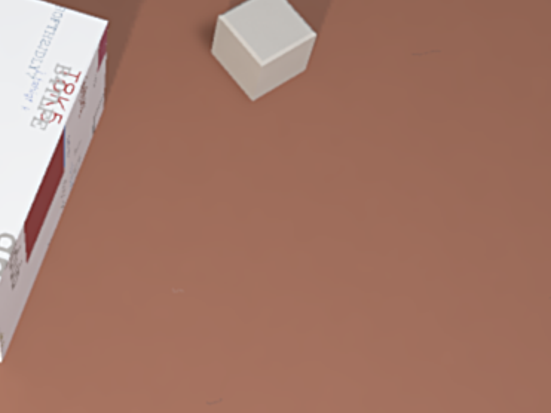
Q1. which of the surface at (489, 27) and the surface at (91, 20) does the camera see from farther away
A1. the surface at (489, 27)

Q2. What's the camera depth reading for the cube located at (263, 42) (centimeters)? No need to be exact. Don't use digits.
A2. forty-three centimetres

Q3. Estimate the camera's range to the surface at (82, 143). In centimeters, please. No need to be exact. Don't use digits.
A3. forty-one centimetres

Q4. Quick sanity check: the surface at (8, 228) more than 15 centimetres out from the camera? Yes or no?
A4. yes

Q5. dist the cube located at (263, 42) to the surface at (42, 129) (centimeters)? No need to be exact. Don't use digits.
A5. ten centimetres

